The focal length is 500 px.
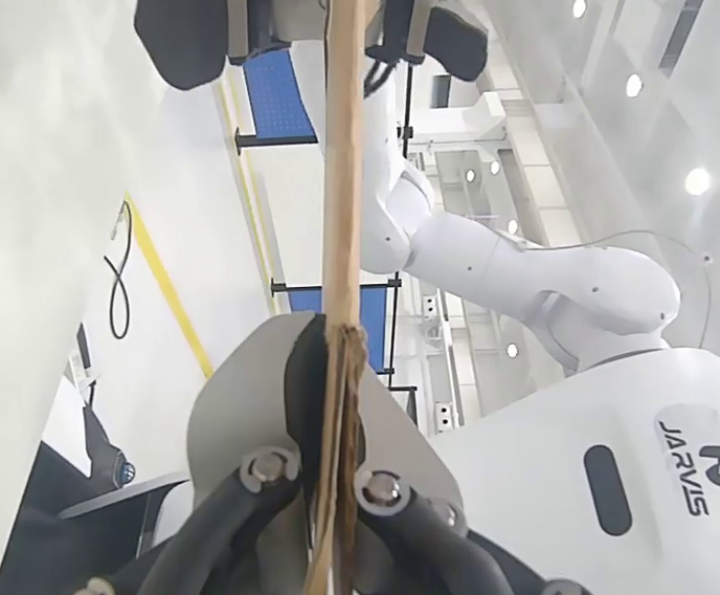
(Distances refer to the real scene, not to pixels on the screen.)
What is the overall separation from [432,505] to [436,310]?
561.3 centimetres

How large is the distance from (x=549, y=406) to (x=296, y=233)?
151.79 inches

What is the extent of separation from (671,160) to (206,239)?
4.094m

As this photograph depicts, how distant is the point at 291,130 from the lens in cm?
349.3

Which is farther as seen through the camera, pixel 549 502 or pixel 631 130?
pixel 631 130

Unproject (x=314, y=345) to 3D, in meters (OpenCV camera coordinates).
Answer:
(-0.011, 0.012, 0.122)

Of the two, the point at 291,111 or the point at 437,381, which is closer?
the point at 291,111

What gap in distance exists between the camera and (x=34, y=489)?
68.4cm

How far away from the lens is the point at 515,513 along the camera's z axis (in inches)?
15.68

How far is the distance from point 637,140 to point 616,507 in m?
5.379

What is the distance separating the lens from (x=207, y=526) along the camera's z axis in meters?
0.076

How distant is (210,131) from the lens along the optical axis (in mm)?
2957

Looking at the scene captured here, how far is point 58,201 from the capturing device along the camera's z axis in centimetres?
35.7

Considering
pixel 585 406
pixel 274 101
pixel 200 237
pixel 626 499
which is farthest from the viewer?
pixel 274 101

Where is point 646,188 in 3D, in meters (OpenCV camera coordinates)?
(2.646, -1.006, 4.857)

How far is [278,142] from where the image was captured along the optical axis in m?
3.517

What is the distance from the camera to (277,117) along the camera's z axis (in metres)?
3.466

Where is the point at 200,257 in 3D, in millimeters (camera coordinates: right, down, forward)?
(-827, -209, 2592)

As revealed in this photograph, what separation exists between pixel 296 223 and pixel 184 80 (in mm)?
3950

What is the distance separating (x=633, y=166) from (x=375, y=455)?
222.79 inches

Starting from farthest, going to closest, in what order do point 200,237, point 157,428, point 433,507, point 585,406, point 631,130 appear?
point 631,130
point 200,237
point 157,428
point 585,406
point 433,507

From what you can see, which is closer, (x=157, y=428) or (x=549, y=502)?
(x=549, y=502)

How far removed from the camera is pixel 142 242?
6.247 feet
